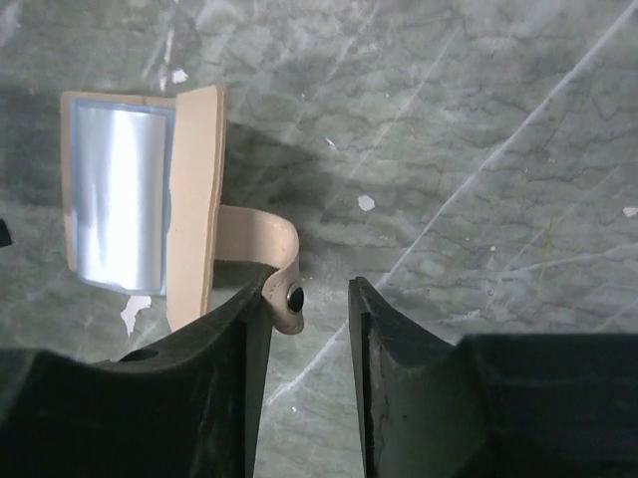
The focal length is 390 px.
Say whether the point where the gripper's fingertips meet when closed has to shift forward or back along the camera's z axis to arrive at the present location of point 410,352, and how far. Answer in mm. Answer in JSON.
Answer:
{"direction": "back", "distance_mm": 75}

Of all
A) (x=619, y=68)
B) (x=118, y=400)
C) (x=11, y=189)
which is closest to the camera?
(x=118, y=400)

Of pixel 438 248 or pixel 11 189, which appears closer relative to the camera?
pixel 438 248

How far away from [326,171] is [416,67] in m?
0.056

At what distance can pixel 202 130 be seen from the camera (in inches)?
5.28

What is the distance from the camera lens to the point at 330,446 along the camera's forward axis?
200 millimetres

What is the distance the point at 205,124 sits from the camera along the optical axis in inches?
5.21

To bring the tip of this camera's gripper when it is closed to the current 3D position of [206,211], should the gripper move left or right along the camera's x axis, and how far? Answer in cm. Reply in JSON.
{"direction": "left", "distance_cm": 3.9}

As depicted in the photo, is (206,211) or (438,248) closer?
(206,211)

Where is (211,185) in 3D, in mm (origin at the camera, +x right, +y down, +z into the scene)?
(-39, -17, 134)

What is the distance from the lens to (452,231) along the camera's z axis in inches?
6.38

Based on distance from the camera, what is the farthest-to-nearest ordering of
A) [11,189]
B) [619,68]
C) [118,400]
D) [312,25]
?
[11,189]
[312,25]
[619,68]
[118,400]

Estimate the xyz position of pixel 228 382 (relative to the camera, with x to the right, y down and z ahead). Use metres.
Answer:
(-0.020, 0.030, 0.080)

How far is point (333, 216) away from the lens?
178 millimetres

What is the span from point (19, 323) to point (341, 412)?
23.4 centimetres

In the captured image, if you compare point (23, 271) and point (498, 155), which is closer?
point (498, 155)

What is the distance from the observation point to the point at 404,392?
1.96 inches

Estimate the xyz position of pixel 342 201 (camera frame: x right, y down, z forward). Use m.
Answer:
(0.007, -0.015, 0.175)

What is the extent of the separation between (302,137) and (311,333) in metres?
0.093

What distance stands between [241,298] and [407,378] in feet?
0.263

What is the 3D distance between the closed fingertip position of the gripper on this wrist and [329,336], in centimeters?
5.1

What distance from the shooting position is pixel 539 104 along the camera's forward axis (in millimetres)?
144

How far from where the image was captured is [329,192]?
0.580 feet

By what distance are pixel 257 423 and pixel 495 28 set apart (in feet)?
0.520

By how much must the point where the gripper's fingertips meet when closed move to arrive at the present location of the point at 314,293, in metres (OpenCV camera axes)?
(-0.003, 0.010, 0.039)

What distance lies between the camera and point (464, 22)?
14.7cm

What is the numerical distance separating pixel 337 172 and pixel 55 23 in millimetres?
181
